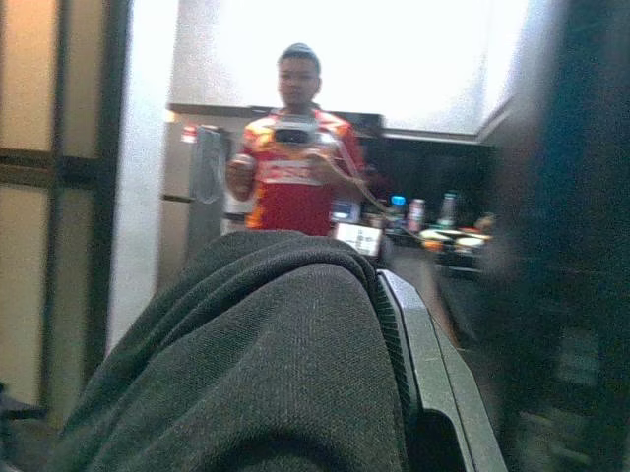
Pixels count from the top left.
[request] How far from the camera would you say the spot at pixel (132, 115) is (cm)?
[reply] 115.1 cm, roughly.
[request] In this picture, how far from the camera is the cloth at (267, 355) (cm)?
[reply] Roughly 7.0 cm from the viewpoint.
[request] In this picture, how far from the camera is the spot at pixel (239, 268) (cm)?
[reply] Approximately 9.9 cm.
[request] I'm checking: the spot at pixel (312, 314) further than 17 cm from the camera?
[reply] no
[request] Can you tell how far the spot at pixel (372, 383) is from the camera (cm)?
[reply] It's roughly 6.8 cm from the lens.
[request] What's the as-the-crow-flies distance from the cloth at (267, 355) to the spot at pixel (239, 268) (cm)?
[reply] roughly 3.4 cm
